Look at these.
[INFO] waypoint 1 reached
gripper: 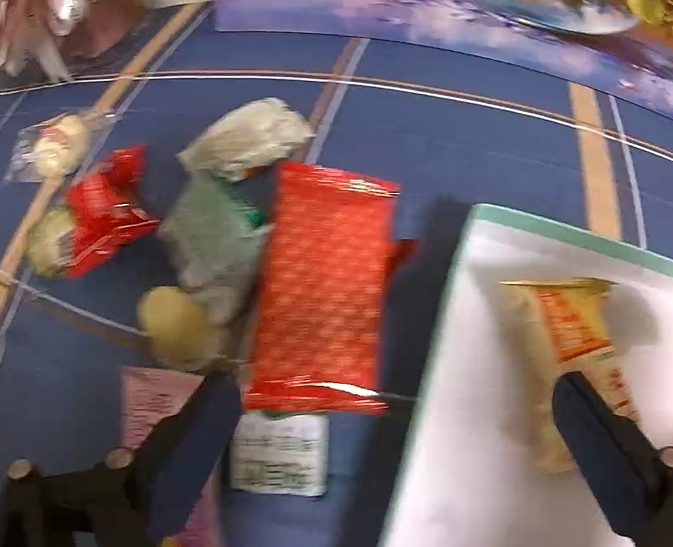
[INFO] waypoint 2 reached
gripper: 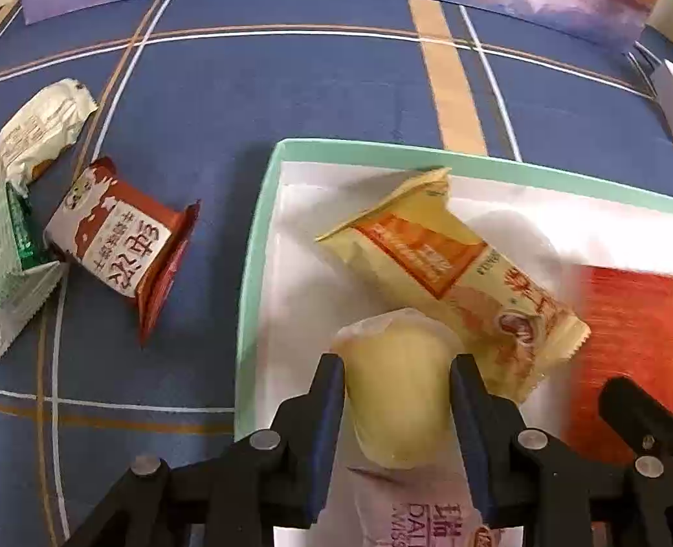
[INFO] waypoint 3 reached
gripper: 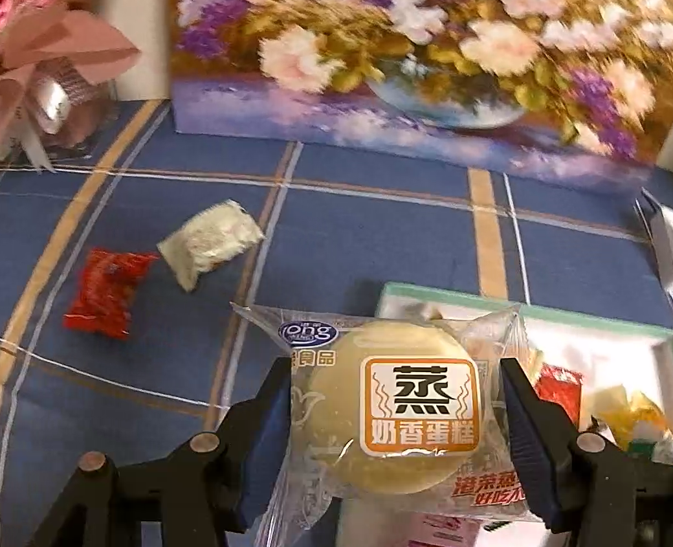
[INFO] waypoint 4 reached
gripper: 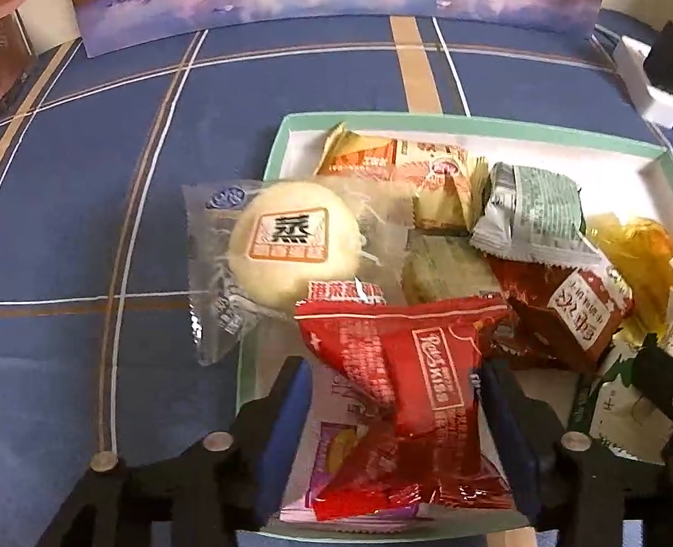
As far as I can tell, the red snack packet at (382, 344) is 11.6cm from the camera.
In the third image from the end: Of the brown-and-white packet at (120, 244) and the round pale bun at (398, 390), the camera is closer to the round pale bun.
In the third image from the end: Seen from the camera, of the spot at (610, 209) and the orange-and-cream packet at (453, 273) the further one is the spot at (610, 209).
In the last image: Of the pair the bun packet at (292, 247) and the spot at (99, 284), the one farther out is the spot at (99, 284).
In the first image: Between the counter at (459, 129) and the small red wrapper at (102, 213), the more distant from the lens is the counter.
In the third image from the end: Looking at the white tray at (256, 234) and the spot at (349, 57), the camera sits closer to the white tray at (256, 234).
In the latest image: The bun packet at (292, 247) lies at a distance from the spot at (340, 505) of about 9.6cm.
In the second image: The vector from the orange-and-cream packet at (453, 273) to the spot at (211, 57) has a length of 20.0cm.
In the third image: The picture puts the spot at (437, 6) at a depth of 30.6cm.
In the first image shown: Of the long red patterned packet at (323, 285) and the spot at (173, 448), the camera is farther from the long red patterned packet at (323, 285).
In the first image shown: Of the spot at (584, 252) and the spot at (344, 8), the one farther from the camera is the spot at (344, 8).
